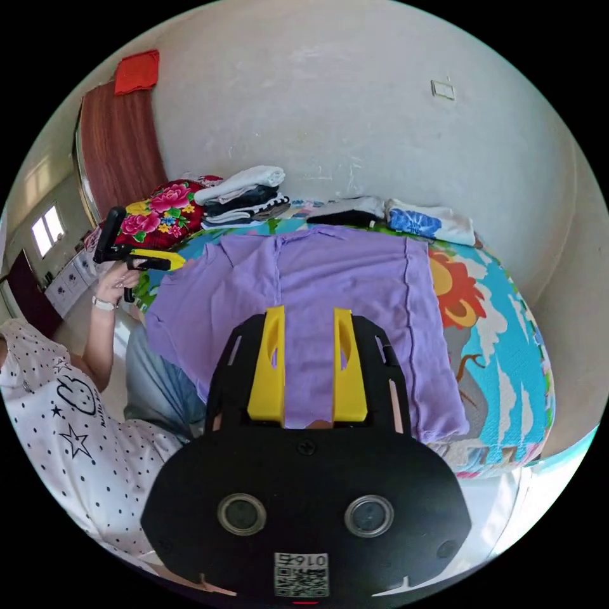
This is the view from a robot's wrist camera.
the spot at 234,160 depth value:
945 mm
the spot at 424,216 → the spot at 413,280 length:
448 mm
the spot at 403,303 camera range:
333 mm
